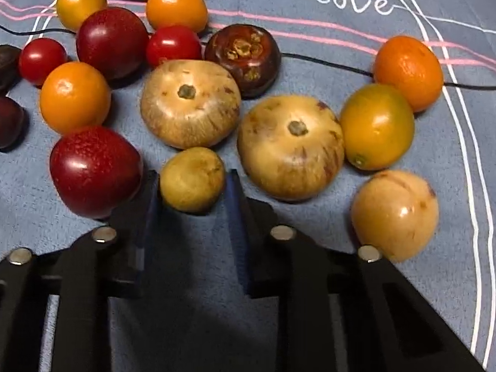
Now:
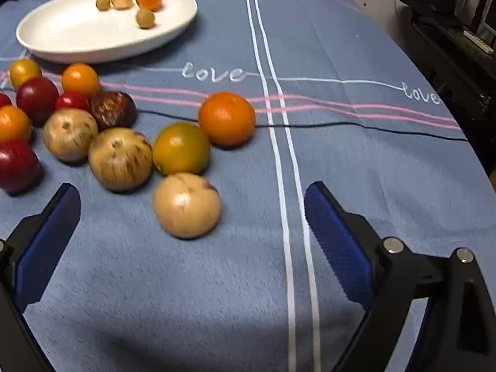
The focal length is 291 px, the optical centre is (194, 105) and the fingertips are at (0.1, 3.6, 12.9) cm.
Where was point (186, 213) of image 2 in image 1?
[416, 236]
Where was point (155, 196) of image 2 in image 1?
[359, 209]
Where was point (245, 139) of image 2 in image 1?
[431, 103]
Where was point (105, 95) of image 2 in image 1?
[231, 32]
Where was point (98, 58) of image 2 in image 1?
out of view
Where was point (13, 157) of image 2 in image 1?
[100, 164]
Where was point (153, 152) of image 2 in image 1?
[346, 136]
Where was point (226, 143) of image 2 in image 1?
[414, 111]
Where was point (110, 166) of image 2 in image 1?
[297, 171]
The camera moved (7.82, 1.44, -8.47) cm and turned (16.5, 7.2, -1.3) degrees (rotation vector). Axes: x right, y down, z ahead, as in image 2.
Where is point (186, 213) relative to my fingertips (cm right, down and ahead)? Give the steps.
In image 1: (416, 236)
Lens distortion: too large to triangulate
Estimated depth ≈ 15.5 cm
Right of the camera ≈ -0.4 cm
Down from the camera ≈ 6.0 cm
From the fingertips = (right, down, depth) - fingertips = (-0.4, 6.0, 15.5) - (0.1, 3.6, 12.9) = (-0.5, 2.4, 2.6) cm
Is that point where the fingertips would close? no
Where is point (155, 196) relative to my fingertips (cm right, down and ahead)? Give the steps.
In image 1: (359, 209)
Lens distortion: too large to triangulate
Estimated depth ≈ 17.0 cm
Right of the camera ≈ -2.4 cm
Down from the camera ≈ 5.5 cm
From the fingertips = (right, down, depth) - fingertips = (-2.4, 5.5, 17.0) - (0.1, 3.6, 12.9) = (-2.5, 1.9, 4.1) cm
Is that point where the fingertips would close? no
